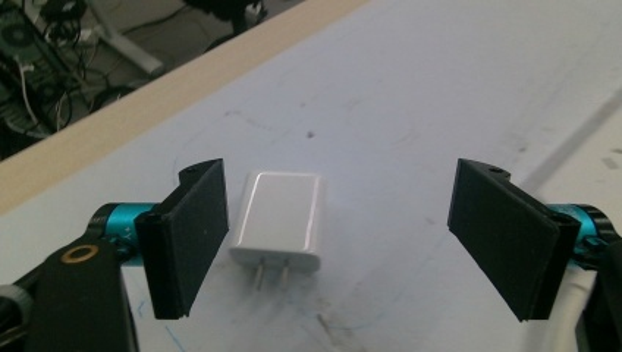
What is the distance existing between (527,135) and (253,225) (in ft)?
0.670

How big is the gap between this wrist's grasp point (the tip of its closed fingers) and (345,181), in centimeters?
9.6

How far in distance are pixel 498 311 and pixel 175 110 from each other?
0.855ft

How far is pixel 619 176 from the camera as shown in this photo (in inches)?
6.68

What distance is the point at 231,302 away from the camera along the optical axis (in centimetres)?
16.4

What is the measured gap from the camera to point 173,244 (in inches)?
2.82

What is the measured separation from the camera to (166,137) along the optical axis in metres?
0.235

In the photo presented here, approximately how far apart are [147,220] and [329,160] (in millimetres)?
157

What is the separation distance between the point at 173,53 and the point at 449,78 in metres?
1.541

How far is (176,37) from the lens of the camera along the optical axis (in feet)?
5.202

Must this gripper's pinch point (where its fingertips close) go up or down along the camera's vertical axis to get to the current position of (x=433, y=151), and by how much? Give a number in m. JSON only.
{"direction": "up", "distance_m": 0.023}

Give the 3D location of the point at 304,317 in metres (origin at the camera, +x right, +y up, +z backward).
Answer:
(-0.003, -0.071, -0.159)

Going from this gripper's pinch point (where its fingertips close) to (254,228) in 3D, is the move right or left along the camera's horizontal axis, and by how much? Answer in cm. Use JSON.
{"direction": "left", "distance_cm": 3.8}

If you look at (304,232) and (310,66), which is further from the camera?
(310,66)

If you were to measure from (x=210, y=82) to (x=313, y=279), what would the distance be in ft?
0.653

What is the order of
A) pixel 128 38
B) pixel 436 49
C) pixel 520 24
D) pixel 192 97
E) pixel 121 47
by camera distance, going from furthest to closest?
pixel 128 38 > pixel 121 47 > pixel 520 24 > pixel 436 49 > pixel 192 97

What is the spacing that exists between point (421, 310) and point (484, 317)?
0.031m

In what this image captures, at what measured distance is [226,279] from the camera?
17.1cm

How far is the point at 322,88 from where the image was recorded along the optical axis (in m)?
0.263

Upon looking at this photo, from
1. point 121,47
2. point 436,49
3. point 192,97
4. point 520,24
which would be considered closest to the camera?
point 192,97

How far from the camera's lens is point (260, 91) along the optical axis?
262 mm

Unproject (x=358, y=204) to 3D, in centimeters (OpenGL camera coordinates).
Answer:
(3.0, -1.8, -19.7)

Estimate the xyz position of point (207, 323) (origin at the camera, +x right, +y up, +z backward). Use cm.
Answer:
(-5.1, -7.4, -15.8)

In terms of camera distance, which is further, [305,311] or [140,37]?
[140,37]

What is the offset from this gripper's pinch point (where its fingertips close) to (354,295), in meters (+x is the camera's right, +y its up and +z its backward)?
(0.012, -0.056, -0.052)

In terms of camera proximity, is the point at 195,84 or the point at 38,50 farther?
the point at 38,50

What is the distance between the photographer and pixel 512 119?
23.7 cm
